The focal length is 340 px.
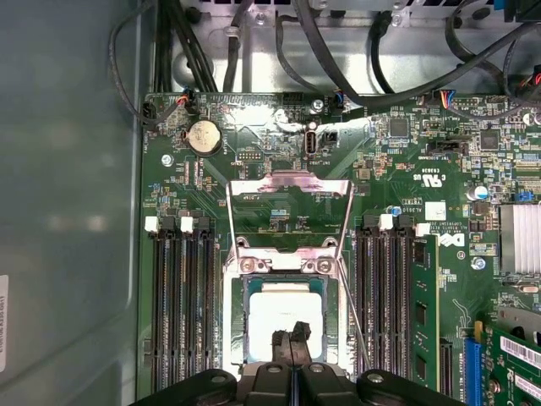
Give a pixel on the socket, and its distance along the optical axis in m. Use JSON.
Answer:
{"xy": [243, 326], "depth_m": 0.206}

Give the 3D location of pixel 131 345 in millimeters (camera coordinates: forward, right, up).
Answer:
(203, -84, -84)

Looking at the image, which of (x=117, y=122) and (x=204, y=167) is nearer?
(x=117, y=122)

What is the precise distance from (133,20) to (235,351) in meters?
0.21

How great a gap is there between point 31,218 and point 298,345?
0.368 ft

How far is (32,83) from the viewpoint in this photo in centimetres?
11.8

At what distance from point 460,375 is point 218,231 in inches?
6.92

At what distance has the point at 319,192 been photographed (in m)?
0.21

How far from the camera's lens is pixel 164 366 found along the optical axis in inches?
8.06

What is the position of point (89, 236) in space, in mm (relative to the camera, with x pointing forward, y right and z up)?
(157, -85, -14)

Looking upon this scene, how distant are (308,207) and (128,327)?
0.13 m

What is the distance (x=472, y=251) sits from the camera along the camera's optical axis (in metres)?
0.21

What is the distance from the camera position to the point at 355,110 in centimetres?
21.5

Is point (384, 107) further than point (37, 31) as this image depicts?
Yes

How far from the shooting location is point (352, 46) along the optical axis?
23.1cm

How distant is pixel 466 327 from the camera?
0.21 meters

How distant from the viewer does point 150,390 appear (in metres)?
0.20

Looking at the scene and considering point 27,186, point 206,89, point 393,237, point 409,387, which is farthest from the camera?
point 206,89

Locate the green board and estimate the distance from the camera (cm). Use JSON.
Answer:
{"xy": [422, 152], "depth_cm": 21.4}

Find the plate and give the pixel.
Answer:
(292, 182)
